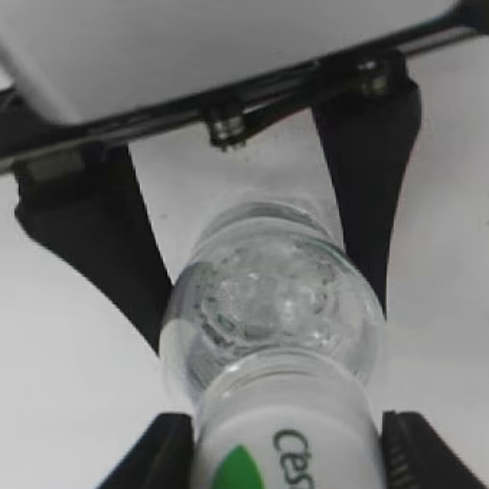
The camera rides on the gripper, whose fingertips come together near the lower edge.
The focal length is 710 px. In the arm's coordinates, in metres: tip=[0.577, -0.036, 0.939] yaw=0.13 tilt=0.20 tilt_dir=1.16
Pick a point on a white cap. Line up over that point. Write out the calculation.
White cap: at (287, 476)
Spot straight below the gripper: (289, 467)
Offset right in the picture ~ -0.002 m
Offset up in the picture ~ 0.007 m
Picture right, in the arm's axes = (cos(yaw), sin(yaw)) = (cos(0.13), sin(0.13)) = (0.992, 0.130)
Picture up, in the arm's axes = (-sin(yaw), cos(yaw)) = (-0.130, 0.992)
Move = offset right * picture right + offset up * picture up = -0.002 * (0.992, 0.130) + 0.007 * (-0.130, 0.992) = (-0.003, 0.007) m
New position = tip + move = (0.577, -0.036) + (-0.003, 0.007) = (0.574, -0.029) m
Distance to move = sqrt((-0.003)**2 + 0.007**2) = 0.008 m
Lined up before the move (within 0.02 m)? 0.008 < 0.02, so yes
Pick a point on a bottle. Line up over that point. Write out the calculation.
Bottle: at (271, 335)
Spot straight below the gripper: (289, 467)
Offset right in the picture ~ 0.001 m
Offset up in the picture ~ 0.013 m
Picture right, in the arm's axes = (cos(yaw), sin(yaw)) = (cos(0.13), sin(0.13)) = (0.992, 0.130)
Picture up, in the arm's axes = (-sin(yaw), cos(yaw)) = (-0.130, 0.992)
Move = offset right * picture right + offset up * picture up = 0.001 * (0.992, 0.130) + 0.013 * (-0.130, 0.992) = (-0.001, 0.013) m
New position = tip + move = (0.577, -0.036) + (-0.001, 0.013) = (0.576, -0.023) m
Distance to move = sqrt((-0.001)**2 + 0.013**2) = 0.013 m
Lined up before the move (within 0.02 m)? 0.013 < 0.02, so yes
